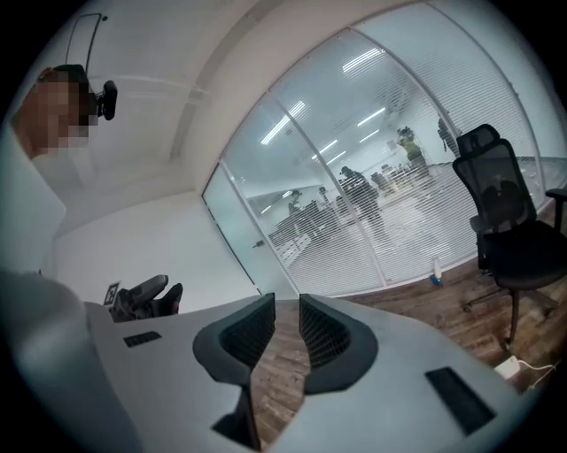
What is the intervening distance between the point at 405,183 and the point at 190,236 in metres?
2.514

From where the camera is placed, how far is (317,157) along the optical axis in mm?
961

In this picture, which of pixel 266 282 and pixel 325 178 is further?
pixel 266 282

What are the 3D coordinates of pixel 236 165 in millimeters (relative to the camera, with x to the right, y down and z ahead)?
(-550, -695, 1387)

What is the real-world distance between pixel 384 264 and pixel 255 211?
1372mm

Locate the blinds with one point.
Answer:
(416, 230)

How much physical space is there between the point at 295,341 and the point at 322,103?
201.6cm

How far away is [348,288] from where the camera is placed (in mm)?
1218

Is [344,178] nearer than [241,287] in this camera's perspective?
Yes

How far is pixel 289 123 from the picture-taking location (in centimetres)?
95.7

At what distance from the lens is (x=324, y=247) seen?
119.8 centimetres

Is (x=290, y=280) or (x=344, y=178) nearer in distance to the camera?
(x=344, y=178)

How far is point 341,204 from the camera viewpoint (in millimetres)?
995

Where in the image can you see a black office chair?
[504,221]

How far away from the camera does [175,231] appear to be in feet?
5.401

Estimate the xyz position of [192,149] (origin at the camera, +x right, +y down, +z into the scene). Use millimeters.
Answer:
(-1474, -1214, 1699)

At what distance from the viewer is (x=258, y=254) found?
5.649 feet

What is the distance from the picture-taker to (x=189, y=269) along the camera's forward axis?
1.613 m

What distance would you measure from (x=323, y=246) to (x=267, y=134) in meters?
1.168
